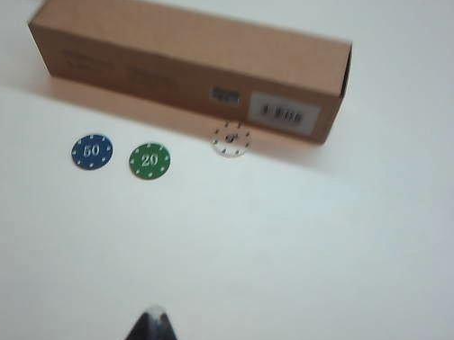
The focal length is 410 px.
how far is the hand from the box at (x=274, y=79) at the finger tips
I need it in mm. 273 millimeters
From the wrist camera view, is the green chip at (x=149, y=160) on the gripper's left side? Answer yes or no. yes
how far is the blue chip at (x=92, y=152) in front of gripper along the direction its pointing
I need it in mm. 266 millimeters
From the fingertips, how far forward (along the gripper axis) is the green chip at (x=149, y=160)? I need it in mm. 258 millimeters
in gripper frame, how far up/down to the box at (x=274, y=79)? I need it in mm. down 42 millimeters
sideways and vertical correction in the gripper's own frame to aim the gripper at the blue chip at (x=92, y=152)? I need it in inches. left 4 inches, down 5 inches
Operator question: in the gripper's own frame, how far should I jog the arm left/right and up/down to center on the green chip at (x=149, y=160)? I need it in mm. left 36 millimeters, down 121 millimeters
